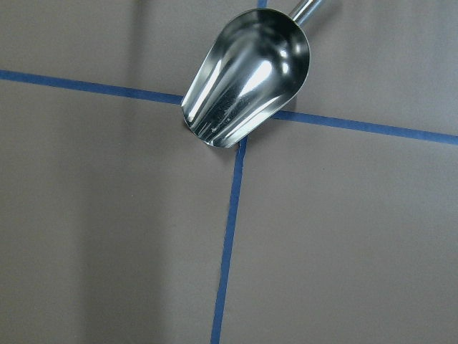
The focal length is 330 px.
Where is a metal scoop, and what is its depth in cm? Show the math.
Pixel: (253, 69)
Edges: (211, 144), (286, 16)
Size in pixels = sqrt((286 - 211)^2 + (144 - 16)^2) = 148 px
True size ≈ 14.8 cm
Depth = focal length * true size / size in pixels = 330 * 14.8 / 148 = 33.0 cm
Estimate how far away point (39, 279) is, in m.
0.36
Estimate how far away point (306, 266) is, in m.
0.38
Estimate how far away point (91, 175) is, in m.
0.36
